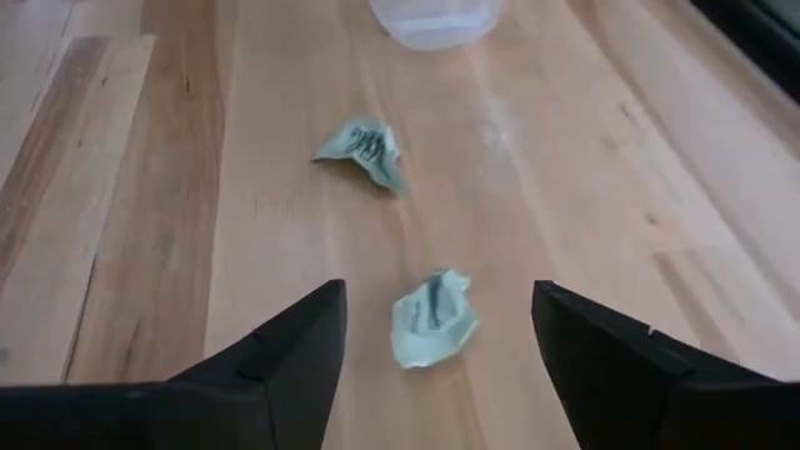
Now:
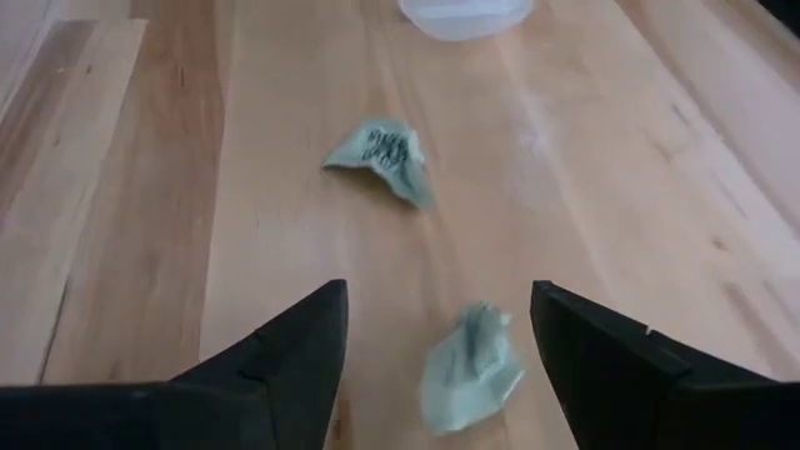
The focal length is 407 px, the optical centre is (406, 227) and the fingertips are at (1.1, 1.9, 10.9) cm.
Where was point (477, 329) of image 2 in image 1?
[438, 286]
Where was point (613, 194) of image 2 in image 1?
[564, 181]
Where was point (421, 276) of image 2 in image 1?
[396, 249]
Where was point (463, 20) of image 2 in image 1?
[436, 32]
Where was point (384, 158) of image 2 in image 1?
[364, 151]
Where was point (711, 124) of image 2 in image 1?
[653, 120]
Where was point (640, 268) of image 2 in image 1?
[585, 242]
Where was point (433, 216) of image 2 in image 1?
[407, 200]
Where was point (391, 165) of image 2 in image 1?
[370, 157]
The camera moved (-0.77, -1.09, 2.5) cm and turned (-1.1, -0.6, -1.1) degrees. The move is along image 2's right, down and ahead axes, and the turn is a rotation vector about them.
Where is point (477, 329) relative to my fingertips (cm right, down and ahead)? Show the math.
In image 1: (438, 286)
Lens distortion: small
Corrected for the turn = (438, 286) rotated by (1.1, 0.6, 1.1) degrees = (441, 279)
Shift in y = 279 - 329 = -50 px
Pixels from centre = 279 - 227 = 52 px
Depth = (focal length * move down - pixels from centre * move ahead) / shift = (407 * (-1.09) - 52 * 2.5) / (-50) = (-443.63 - 130) / (-50) = -573.63 / (-50) = 11.5 cm
Right of the camera = (x - centre x) * depth / focal length = (477 - 406) * 11.5 / 407 = 2.0 cm
Down from the camera = (y - centre y) * depth / focal length = (329 - 227) * 11.5 / 407 = 2.9 cm
Offset = (right, down, depth) - fingertips = (2.0, 2.9, 11.5) - (1.1, 1.9, 10.9) = (0.9, 1.0, 0.6) cm
Would closing now pinch that exact spot? maybe
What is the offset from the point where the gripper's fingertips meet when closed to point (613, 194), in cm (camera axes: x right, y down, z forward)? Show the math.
In image 1: (564, 181)
Lens distortion: small
Corrected for the turn = (564, 181) rotated by (1.1, 0.6, 1.1) degrees = (570, 176)
Shift in x = 570 - 613 = -43 px
Pixels from centre = 570 - 406 = 164 px
Depth = (focal length * move right - pixels from centre * move ahead) / shift = (407 * (-0.77) - 164 * 2.5) / (-43) = (-313.39 - 410) / (-43) = -723.39 / (-43) = 16.8 cm
Right of the camera = (x - centre x) * depth / focal length = (613 - 406) * 16.8 / 407 = 8.5 cm
Down from the camera = (y - centre y) * depth / focal length = (194 - 227) * 16.8 / 407 = -1.4 cm
Offset = (right, down, depth) - fingertips = (8.5, -1.4, 16.8) - (1.1, 1.9, 10.9) = (7.4, -3.3, 5.9) cm
Would closing now pinch that exact spot? no
